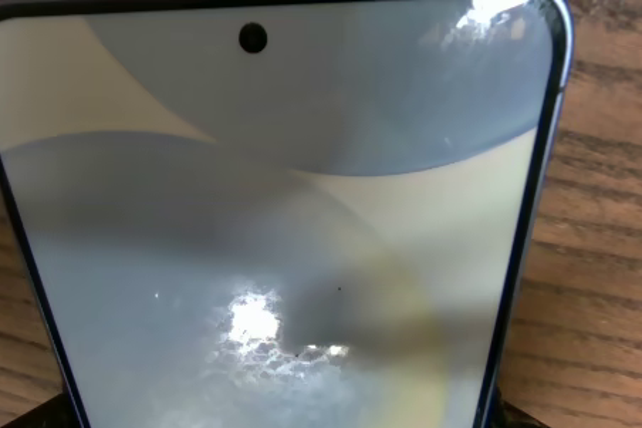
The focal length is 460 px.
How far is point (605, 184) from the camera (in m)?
0.07
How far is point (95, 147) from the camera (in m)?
0.06
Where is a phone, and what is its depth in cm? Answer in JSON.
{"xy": [270, 157], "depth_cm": 6.2}
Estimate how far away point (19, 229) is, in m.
0.07
